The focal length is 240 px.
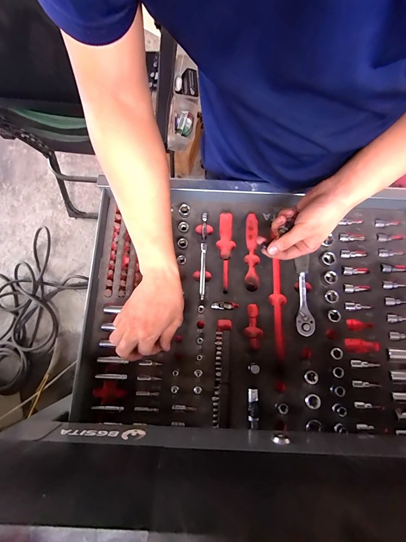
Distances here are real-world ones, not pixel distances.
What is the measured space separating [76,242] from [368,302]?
4.442 feet

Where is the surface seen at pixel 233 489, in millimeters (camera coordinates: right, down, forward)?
(30, 213, 235)

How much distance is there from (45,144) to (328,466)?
1311 mm

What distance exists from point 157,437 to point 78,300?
1.103 metres

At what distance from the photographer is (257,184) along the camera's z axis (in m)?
0.417

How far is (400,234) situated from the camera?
17.32 inches

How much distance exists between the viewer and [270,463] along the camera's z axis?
257 millimetres

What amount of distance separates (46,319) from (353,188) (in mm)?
1443

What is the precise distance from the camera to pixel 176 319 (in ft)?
1.159

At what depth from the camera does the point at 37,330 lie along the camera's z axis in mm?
1246

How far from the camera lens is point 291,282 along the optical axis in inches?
16.67

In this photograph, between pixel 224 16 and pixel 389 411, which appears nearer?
pixel 224 16

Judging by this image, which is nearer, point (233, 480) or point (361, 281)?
point (233, 480)

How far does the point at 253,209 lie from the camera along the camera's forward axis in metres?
0.451

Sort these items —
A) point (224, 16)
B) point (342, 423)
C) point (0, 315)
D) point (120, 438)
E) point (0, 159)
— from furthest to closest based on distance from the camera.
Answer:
point (0, 159) > point (0, 315) > point (342, 423) > point (120, 438) > point (224, 16)

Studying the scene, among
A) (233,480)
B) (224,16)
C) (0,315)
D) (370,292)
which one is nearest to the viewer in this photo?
(224,16)

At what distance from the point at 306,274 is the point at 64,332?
49.29 inches

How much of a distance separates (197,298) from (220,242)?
11.4 centimetres

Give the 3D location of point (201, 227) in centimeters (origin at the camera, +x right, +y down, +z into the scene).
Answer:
(-0.3, -8.0, 44.4)

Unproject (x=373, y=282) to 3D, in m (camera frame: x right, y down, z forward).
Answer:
(0.300, 0.020, 0.424)

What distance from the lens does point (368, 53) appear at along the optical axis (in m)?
0.201

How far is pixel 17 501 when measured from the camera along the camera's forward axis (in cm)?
21.0

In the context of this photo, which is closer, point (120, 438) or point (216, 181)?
point (120, 438)
